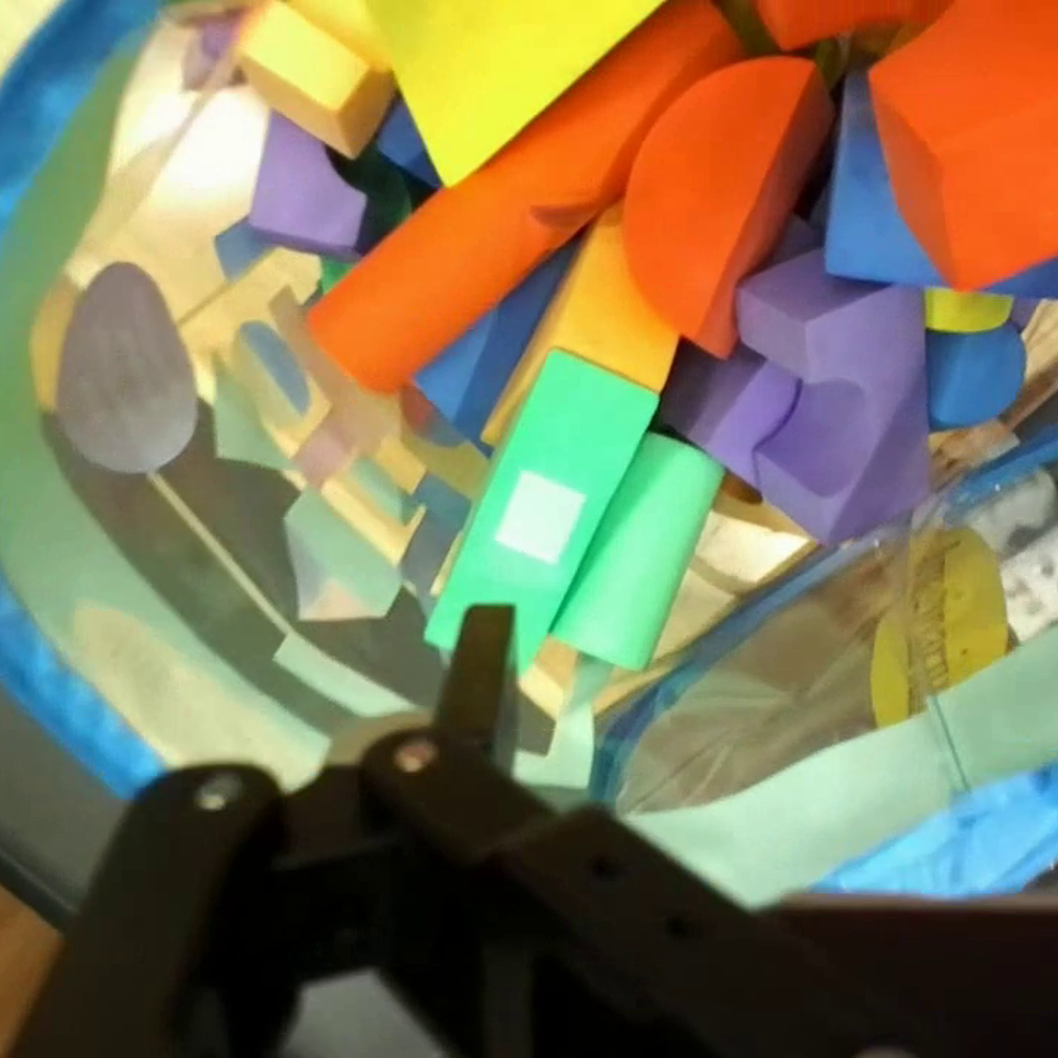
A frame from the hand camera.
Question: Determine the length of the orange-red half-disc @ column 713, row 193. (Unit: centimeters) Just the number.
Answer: 7.6

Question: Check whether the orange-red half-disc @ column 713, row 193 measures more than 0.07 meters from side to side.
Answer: No.

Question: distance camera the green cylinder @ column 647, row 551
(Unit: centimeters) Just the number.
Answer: 35.9

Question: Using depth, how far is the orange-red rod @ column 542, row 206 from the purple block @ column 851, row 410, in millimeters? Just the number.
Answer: 112

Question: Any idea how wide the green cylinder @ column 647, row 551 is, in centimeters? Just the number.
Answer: 3.4

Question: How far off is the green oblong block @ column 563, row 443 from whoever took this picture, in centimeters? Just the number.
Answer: 33.8

